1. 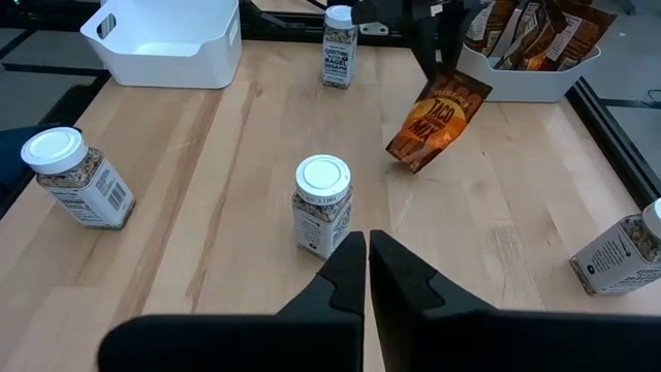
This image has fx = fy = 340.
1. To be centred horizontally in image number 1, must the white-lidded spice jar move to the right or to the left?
right
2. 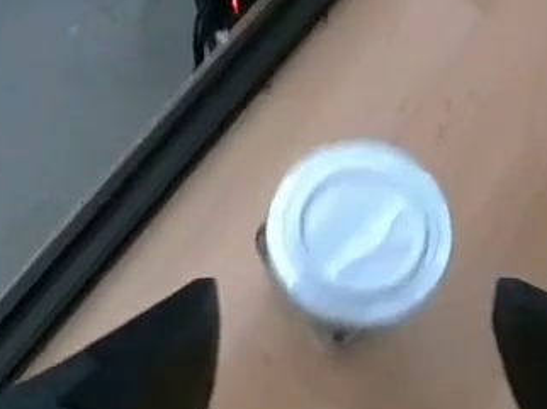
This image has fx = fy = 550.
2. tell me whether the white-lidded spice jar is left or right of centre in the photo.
right
